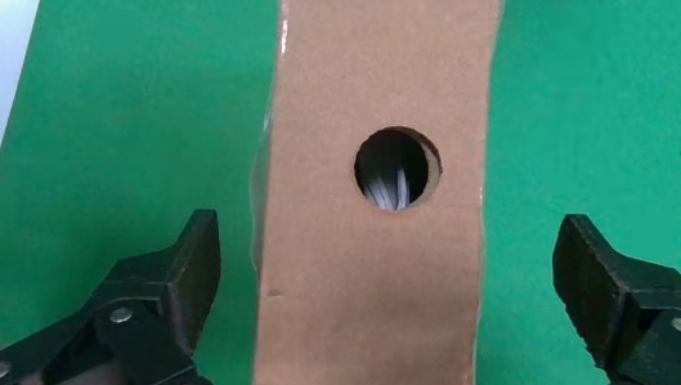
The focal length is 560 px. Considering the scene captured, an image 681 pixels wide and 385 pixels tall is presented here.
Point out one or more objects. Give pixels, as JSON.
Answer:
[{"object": "box", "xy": [375, 54]}]

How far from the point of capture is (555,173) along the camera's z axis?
15.74 inches

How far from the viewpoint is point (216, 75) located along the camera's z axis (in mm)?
392

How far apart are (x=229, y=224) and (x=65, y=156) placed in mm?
126

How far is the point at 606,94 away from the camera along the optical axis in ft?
1.322

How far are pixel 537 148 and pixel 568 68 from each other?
0.209 feet

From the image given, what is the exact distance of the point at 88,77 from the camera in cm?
39.7

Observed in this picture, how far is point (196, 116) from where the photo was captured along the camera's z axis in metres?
0.390

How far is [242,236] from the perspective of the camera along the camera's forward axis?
14.86 inches

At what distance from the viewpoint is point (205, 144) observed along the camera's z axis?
387 mm

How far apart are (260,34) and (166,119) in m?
0.088

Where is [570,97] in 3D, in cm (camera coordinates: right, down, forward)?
(16.8, -6.9, 40.4)

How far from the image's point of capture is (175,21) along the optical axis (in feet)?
1.305

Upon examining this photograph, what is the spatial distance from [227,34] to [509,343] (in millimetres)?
293

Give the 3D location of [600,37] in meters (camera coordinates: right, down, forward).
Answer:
(0.191, -0.113, 0.407)
